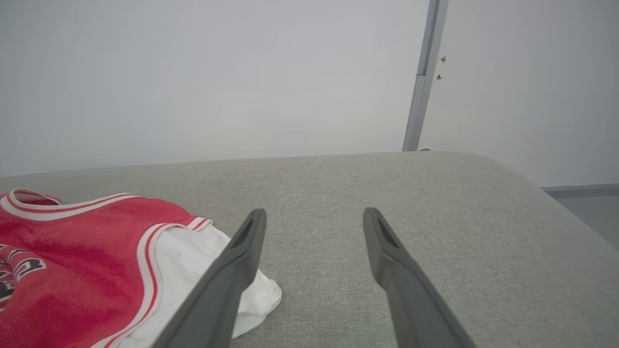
Say whether the spot at (484, 79) is located less than 0.3 meters from the camera that shot this.
Answer:
no
What depth does the camera see the spot at (544, 239) at? (in meters)
Answer:
~0.240 meters
Give me the depth of the spot at (415, 296). (in meters)
Answer:
~0.065 meters
How far off is the spot at (134, 69) from whoever took this picture? (in meters)
Answer:
~0.468 meters
For this photo, is the spot at (466, 118) or the spot at (399, 280) closer to the camera?
Answer:
the spot at (399, 280)
